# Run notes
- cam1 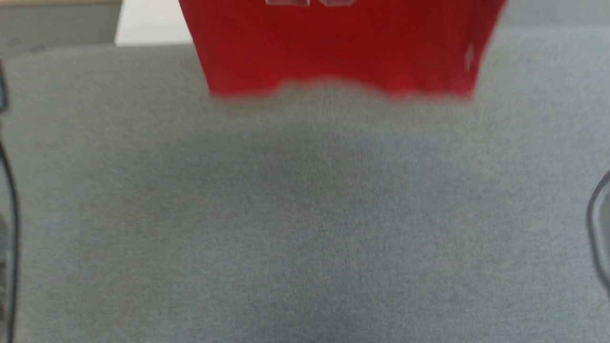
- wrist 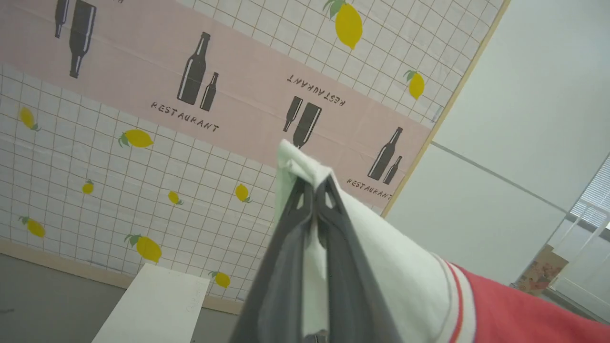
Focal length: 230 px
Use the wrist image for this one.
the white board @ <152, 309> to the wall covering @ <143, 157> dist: 43.8 cm.
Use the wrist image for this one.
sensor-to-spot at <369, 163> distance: 75.7 cm.
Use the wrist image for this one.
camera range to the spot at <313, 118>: 68.5 cm.
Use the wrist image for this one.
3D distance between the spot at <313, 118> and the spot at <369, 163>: 23.7 cm.
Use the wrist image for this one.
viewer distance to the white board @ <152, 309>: 65.5 cm.
